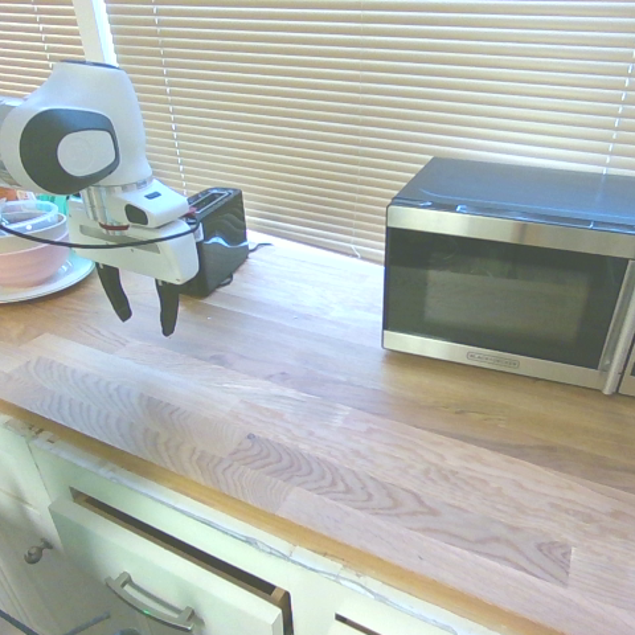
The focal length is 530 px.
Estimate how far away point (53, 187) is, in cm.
53.0
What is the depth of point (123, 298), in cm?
75.6
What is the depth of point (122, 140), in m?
0.595
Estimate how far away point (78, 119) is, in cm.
52.6
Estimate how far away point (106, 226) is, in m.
0.653
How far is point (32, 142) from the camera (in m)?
0.500
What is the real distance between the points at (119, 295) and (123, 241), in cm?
10.6
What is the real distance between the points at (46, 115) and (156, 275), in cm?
22.3
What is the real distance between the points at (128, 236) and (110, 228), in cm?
2.3
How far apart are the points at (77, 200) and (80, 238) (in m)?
0.050
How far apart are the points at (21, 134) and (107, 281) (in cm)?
26.6
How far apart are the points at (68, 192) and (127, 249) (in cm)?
13.5
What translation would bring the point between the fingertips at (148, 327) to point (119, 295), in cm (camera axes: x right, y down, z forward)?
-3.7, -4.5, -1.1
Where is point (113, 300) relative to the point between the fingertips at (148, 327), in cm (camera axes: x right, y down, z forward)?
-4.7, -3.8, -1.1
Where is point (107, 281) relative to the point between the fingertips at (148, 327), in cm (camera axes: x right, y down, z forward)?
-4.7, -6.5, -2.6
